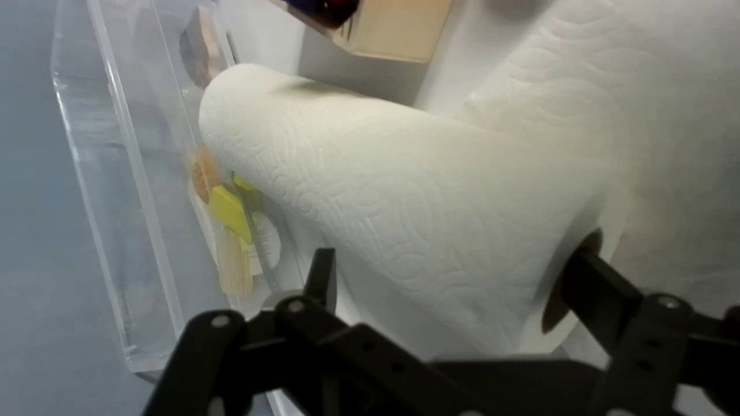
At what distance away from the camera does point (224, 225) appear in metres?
0.402

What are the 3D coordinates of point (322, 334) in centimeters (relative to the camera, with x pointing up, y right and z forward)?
(-3.0, -1.2, 10.1)

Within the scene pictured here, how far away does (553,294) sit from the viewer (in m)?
0.156

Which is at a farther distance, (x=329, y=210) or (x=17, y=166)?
(x=17, y=166)

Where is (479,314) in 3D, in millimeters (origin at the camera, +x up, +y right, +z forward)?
(-38, 39, 153)

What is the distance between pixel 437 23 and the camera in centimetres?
24.2

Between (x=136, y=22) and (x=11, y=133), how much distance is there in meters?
0.210

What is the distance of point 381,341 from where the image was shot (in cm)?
9.3

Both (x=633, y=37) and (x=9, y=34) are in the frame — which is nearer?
(x=633, y=37)

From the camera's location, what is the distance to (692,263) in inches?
6.73

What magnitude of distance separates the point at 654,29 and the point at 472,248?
118 millimetres

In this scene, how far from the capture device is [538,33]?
206 millimetres

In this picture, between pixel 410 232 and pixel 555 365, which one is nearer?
pixel 555 365

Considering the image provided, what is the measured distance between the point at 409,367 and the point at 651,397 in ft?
0.140

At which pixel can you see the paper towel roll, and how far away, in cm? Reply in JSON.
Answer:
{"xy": [405, 184], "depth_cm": 17.2}

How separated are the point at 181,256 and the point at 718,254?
44.5cm

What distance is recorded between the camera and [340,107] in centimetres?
22.1

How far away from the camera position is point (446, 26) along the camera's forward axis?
24.5cm
